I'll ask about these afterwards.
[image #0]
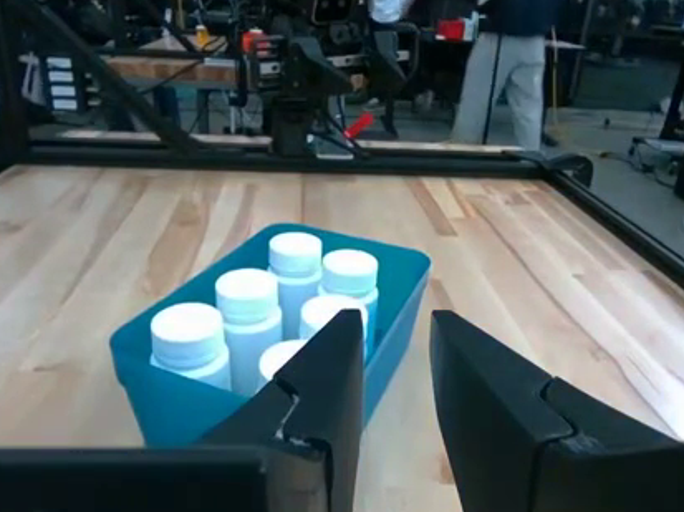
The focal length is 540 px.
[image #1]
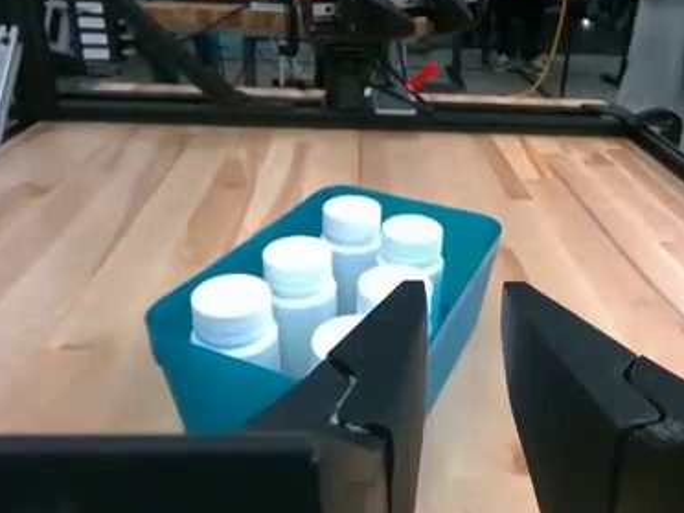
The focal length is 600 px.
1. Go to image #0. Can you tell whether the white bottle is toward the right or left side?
Left.
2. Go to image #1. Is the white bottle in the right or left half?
Left.
